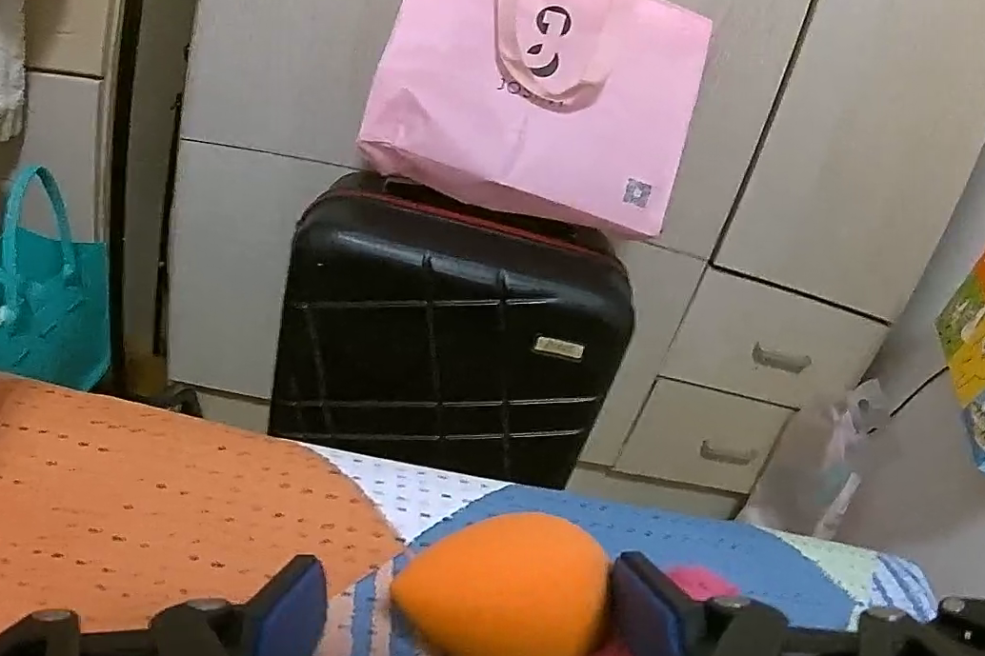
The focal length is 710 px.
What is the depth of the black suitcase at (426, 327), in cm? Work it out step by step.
Physical size: about 33.8 cm
Endpoints: (285, 296), (616, 369)
Apparent size = sqrt((616 - 285)^2 + (369 - 296)^2) = 339 px
Depth = focal length * physical size / apparent size = 710 * 33.8 / 339 = 70.8 cm
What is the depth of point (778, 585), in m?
0.217
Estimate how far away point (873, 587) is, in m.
0.231
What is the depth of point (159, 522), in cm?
17.1
